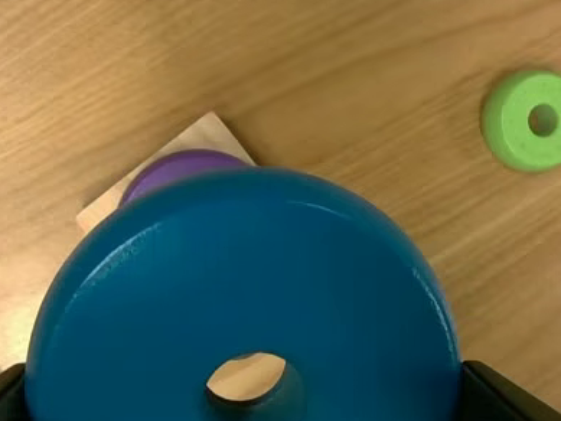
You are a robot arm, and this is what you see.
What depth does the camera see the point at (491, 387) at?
~7.7 cm

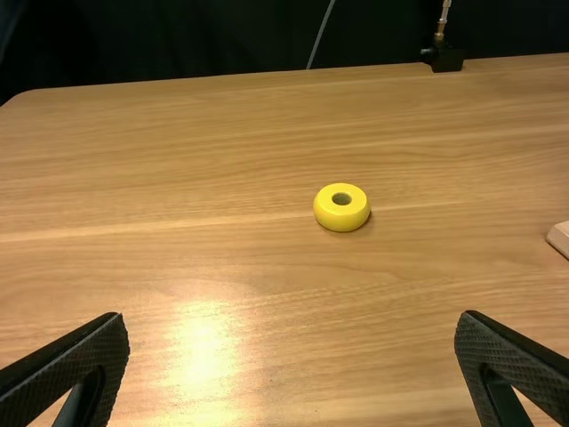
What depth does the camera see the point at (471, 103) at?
~46.2 cm

